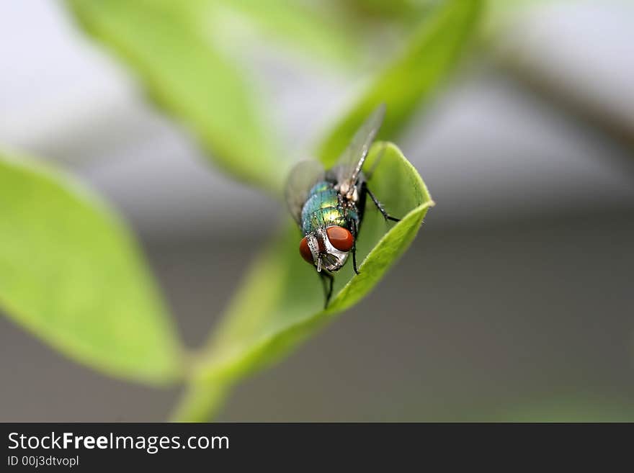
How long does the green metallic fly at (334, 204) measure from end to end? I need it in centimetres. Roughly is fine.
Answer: 1 cm.
